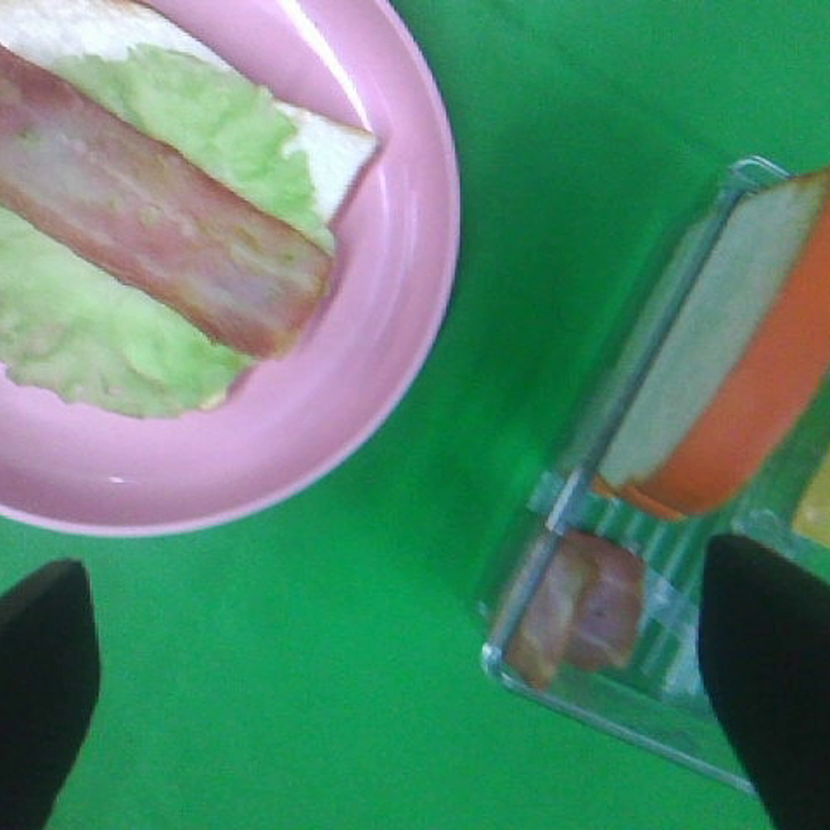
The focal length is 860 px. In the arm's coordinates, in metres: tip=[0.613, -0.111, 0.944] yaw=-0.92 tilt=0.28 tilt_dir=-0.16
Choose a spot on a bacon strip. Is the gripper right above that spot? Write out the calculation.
Bacon strip: pixel (14, 130)
Where the gripper would land: (261, 380)
Offset right in the image ≈ -0.072 m
Offset up in the image ≈ 0.080 m
Image right, in the arm's axes = (cos(yaw), sin(yaw)) = (cos(-0.92), sin(-0.92)) = (0.606, -0.796)
Image up, in the arm's axes = (-sin(yaw), cos(yaw)) = (0.796, 0.606)
Move = offset right × image right + offset up × image up = -0.072 × (0.606, -0.796) + 0.080 × (0.796, 0.606) = (0.020, 0.106) m
Target = tip + move = (0.613, -0.111) + (0.020, 0.106) = (0.633, -0.005) m
Distance to move = √(0.020² + 0.106²) = 0.108 m
Lined up (within 0.02 m)? 0.108 ≥ 0.02, so no
